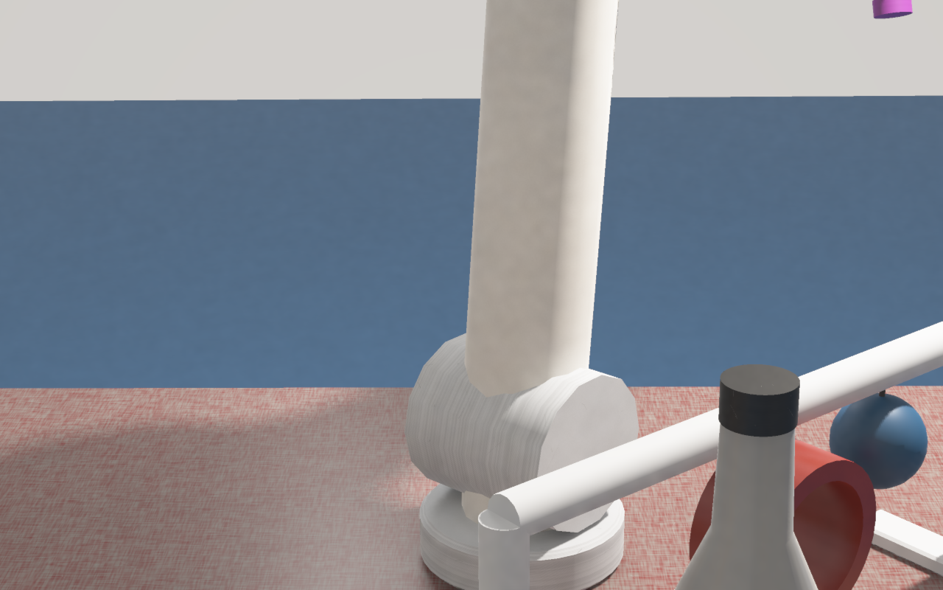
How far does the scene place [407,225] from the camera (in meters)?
3.967

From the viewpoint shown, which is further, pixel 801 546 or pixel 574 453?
pixel 574 453

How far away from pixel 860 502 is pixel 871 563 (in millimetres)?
216

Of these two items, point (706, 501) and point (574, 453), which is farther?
point (574, 453)

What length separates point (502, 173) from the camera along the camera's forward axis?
3.310 feet

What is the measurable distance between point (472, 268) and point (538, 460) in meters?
0.131

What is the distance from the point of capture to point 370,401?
1357 millimetres

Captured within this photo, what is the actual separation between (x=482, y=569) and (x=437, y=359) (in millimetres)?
307

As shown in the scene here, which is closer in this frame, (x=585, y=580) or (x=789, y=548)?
(x=789, y=548)

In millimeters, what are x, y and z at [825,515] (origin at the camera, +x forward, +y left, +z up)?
(925, -198, -123)

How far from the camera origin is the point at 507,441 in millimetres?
1029

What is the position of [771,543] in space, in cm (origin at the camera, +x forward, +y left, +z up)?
(63.4, -11.5, -9.5)

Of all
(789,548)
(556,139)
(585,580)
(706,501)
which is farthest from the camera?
(585,580)

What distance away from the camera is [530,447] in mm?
1017

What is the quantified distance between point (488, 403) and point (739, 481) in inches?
16.84

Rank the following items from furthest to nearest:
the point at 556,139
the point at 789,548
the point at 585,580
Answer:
the point at 585,580
the point at 556,139
the point at 789,548

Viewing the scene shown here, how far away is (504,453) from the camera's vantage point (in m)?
1.031

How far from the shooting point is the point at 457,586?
3.502 feet

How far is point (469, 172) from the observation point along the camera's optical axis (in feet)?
14.408

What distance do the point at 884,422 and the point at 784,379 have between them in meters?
0.349

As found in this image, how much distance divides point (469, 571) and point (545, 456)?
9.9 cm

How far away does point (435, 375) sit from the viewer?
3.536ft

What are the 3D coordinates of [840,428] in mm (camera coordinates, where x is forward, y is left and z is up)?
(966, -216, -78)
